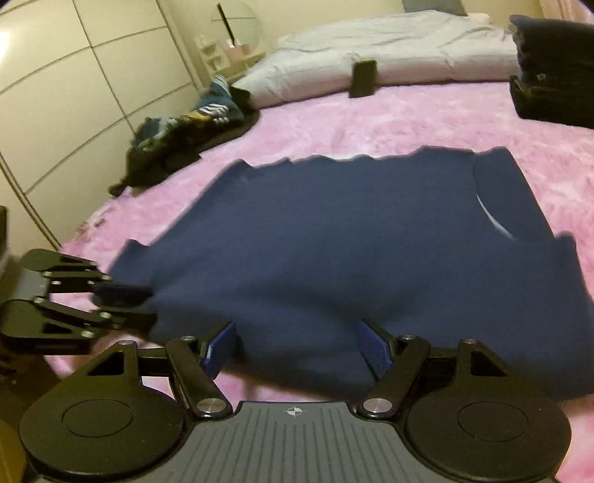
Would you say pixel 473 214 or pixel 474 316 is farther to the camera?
pixel 473 214

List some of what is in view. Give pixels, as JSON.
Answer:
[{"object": "wardrobe", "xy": [68, 89]}, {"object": "shirt", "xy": [351, 251]}]

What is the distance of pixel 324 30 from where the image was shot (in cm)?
112.2

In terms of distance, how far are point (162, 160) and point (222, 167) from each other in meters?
0.21

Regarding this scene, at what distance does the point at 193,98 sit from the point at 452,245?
2.24 m

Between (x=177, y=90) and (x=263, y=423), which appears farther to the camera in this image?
(x=177, y=90)

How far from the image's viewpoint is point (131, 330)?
201mm

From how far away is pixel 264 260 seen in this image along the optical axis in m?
0.20

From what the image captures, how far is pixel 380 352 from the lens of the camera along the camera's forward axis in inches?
3.72

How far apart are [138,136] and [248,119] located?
0.33 meters

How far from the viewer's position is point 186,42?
65.18 inches

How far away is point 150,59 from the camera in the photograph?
146.9 centimetres

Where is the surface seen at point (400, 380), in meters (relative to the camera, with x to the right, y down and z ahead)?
(0.027, 0.036, 0.064)

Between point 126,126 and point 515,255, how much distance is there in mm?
1892

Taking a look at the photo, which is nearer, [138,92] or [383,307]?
[383,307]

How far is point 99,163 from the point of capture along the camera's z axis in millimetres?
1274

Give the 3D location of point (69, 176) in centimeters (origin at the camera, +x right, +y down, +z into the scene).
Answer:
(-121.2, -36.3, 110.3)

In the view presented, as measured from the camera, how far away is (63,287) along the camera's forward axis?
20.0cm
